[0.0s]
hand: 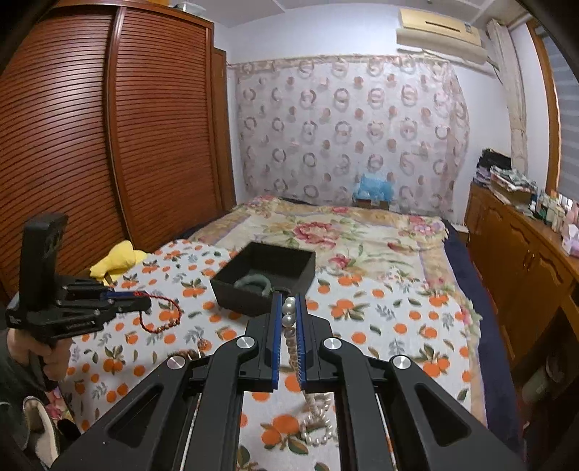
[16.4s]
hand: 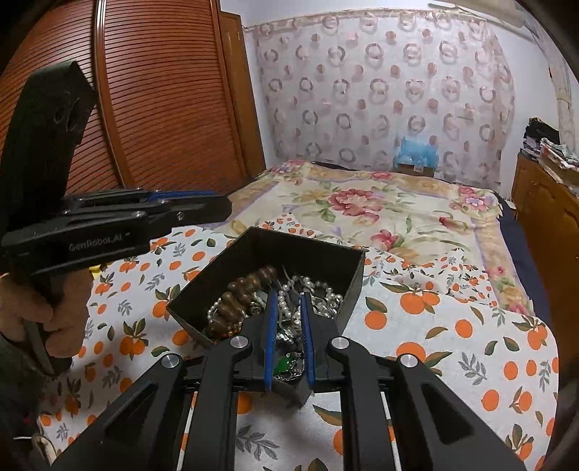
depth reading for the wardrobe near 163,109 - 736 millimetres
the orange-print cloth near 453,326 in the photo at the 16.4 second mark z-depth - 159 millimetres
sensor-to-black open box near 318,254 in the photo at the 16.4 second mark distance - 210 millimetres
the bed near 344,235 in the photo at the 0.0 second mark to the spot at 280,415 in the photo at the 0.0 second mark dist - 1044 millimetres
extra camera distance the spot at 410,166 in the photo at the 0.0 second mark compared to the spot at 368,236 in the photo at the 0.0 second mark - 589 millimetres
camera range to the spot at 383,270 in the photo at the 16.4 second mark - 578 millimetres
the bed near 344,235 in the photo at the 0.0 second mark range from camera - 1163 millimetres
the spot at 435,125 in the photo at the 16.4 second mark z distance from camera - 1310 millimetres
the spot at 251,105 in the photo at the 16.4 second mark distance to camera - 1830 millimetres
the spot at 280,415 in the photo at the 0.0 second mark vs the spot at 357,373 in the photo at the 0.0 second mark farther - the spot at 280,415 in the photo at the 0.0 second mark
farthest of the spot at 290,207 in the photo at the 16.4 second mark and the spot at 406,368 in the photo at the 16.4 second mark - the spot at 290,207 in the photo at the 16.4 second mark
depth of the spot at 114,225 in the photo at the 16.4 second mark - 68 millimetres
